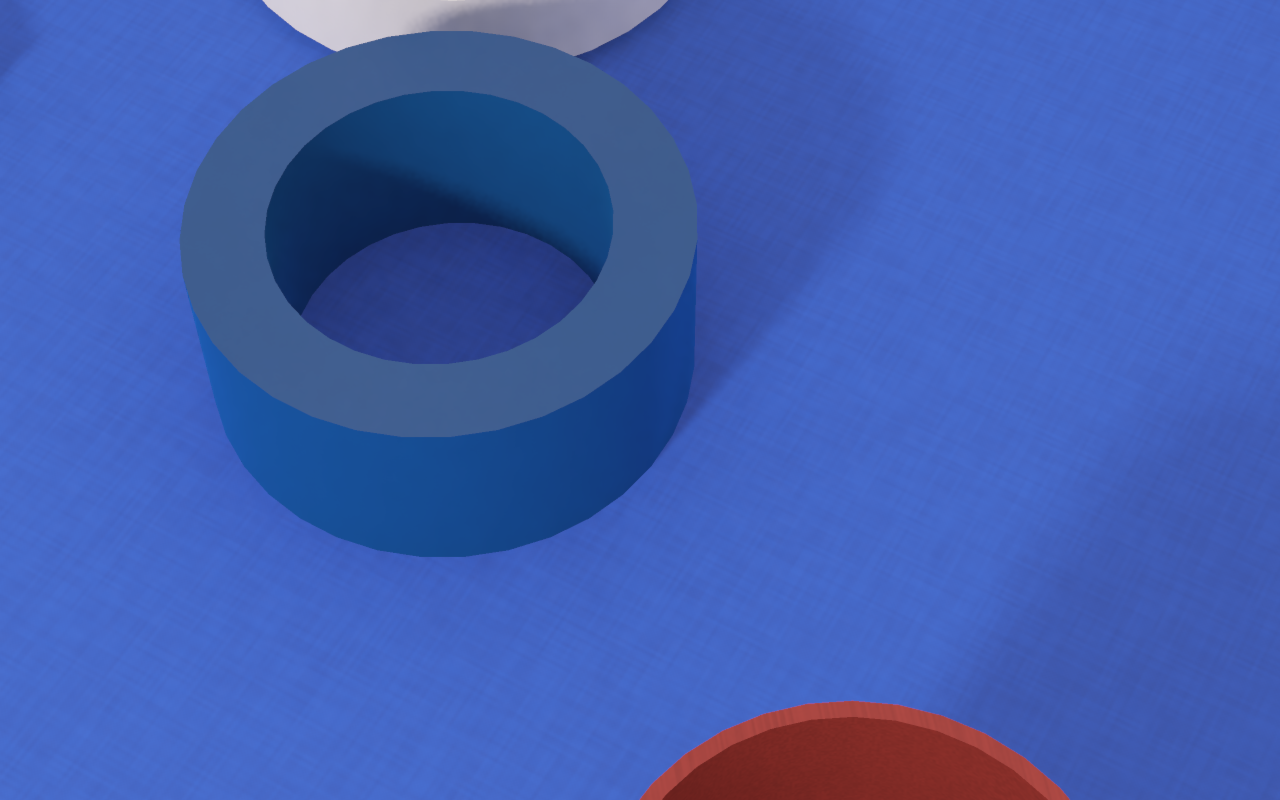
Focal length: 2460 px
Where along the depth axis is the spot at pixel (1161, 727), counting from the camera? (Unit: centimeters) Use a full sentence.
=> The distance from the camera to the spot at pixel (1161, 727) comes out to 52.0cm.
Is the spot at pixel (109, 111) or the spot at pixel (1173, 783) the nearer one? Use a full sentence.
=> Of the spot at pixel (109, 111) and the spot at pixel (1173, 783), the one in front from the camera's view is the spot at pixel (1173, 783).
Depth of the spot at pixel (219, 448) from the viewer? (Unit: centimeters) Use a full sentence.
=> Seen from the camera, the spot at pixel (219, 448) lies at a depth of 56.0cm.
